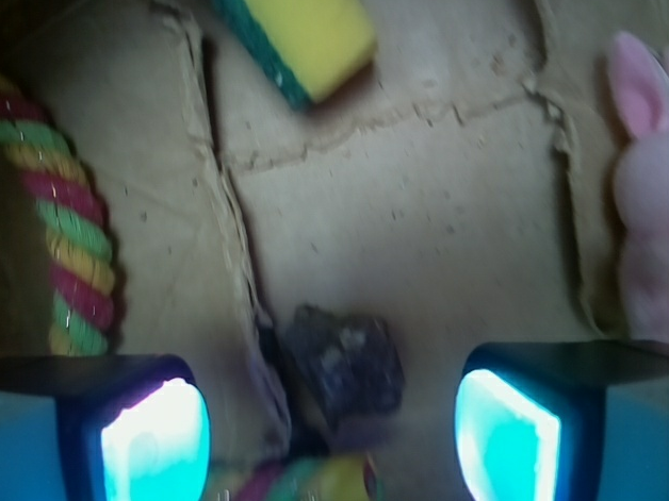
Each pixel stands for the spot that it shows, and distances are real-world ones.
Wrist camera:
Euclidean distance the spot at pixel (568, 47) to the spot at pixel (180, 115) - 12 cm
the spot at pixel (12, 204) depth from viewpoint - 11 cm
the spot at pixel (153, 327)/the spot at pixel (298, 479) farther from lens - the spot at pixel (153, 327)
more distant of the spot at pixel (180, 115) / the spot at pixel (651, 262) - the spot at pixel (180, 115)
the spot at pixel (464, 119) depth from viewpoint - 11 cm
